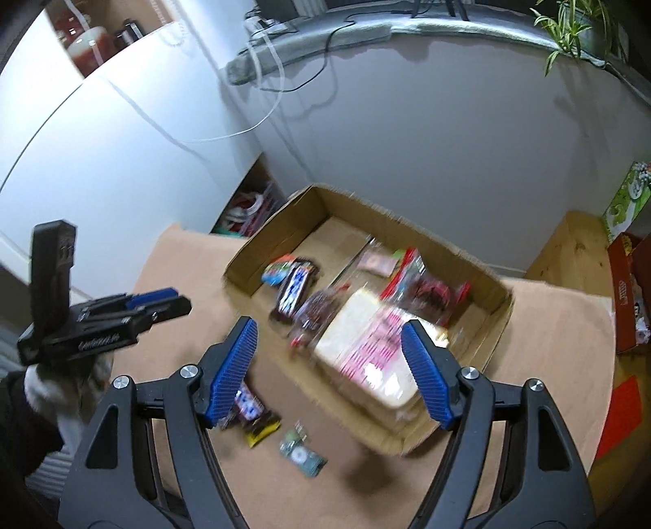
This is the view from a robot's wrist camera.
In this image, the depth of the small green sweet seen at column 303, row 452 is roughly 20.0 cm.
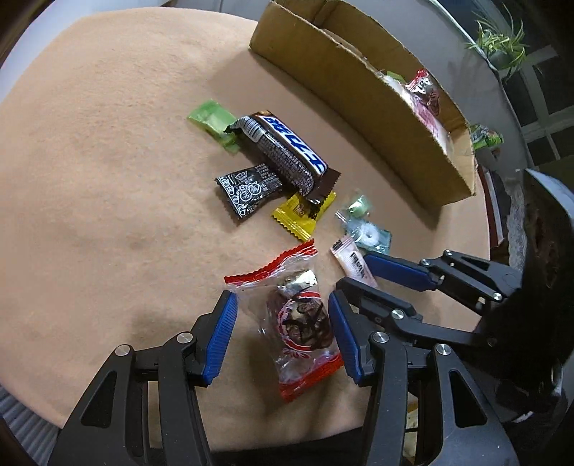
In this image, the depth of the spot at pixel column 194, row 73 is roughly 12.9 cm.
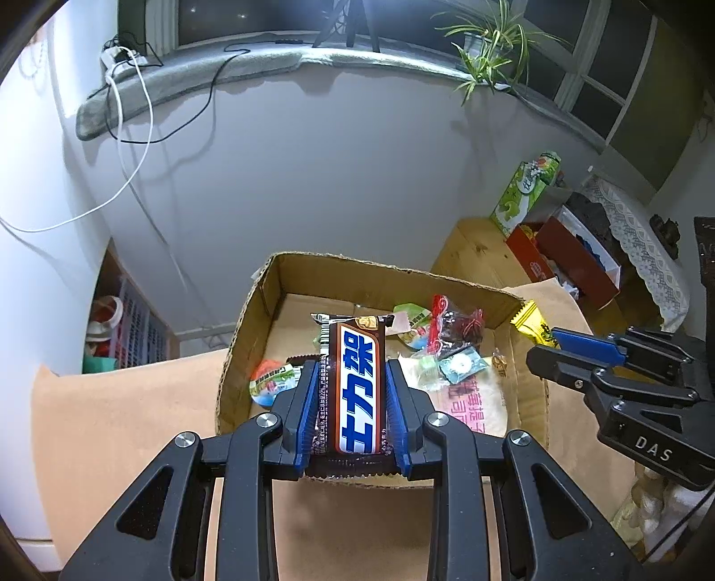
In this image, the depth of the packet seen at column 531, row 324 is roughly 14.0 cm.
